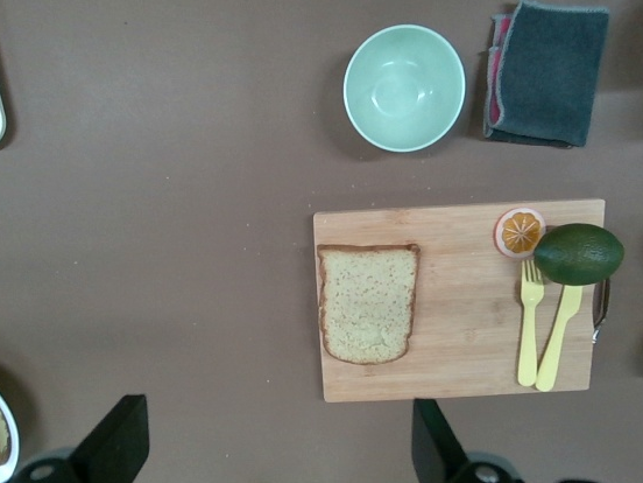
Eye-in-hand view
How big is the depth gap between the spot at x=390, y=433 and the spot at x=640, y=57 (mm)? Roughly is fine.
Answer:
98 mm.
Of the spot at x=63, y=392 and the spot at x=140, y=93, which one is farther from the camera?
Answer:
The spot at x=63, y=392.
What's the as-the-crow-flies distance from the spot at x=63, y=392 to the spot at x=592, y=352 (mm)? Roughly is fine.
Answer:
679 mm.
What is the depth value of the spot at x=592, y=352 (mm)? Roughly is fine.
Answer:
561 mm.
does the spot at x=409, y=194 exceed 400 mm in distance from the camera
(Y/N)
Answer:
Y.
